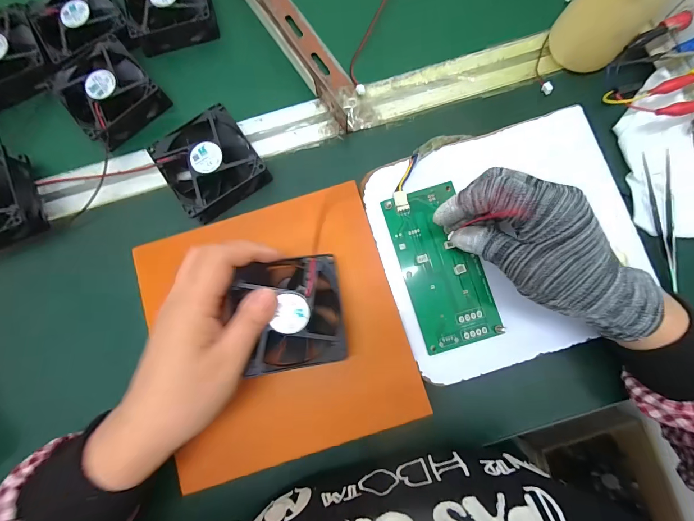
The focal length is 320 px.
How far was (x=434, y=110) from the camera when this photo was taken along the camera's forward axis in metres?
0.314

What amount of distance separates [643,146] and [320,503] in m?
0.390

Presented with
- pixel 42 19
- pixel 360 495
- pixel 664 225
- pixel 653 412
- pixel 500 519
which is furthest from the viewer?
pixel 42 19

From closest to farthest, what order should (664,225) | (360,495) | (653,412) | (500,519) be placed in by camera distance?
(500,519)
(360,495)
(653,412)
(664,225)

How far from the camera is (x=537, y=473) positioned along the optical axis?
0.213 metres

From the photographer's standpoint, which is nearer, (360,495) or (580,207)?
(580,207)

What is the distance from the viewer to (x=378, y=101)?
1.025ft

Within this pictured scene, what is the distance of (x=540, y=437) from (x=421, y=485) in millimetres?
668

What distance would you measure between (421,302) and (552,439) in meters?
0.674

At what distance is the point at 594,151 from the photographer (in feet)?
0.932

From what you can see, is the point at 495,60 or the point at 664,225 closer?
the point at 664,225

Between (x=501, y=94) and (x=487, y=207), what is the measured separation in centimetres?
17.4

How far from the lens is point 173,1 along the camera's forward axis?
0.315 m

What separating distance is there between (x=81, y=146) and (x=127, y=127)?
101 mm

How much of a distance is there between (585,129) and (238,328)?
330mm

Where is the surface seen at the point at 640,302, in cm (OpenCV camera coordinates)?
(18.4, 2.7, 20.2)

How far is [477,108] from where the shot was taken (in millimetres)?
315

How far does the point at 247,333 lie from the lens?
0.678 ft

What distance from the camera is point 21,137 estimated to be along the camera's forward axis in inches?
12.50

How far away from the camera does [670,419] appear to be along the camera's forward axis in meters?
0.227

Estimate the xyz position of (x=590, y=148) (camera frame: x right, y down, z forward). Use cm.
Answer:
(21.5, -9.9, 28.5)

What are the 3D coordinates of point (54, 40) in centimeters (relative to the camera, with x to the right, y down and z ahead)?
(-28.5, -21.5, 31.5)
